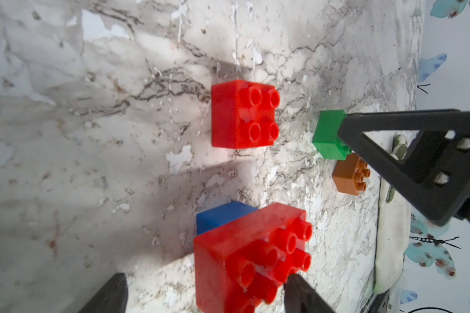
Is the square red brick located at (x=241, y=113)'s width under 2.1 cm? Answer: No.
Which is more close to camera, the long red brick located at (x=250, y=263) or the square red brick located at (x=241, y=113)? Answer: The long red brick.
Compute the depth of the blue brick located at (x=223, y=217) in camera coordinates. Give it in centimetres. Answer: 11.6 cm.
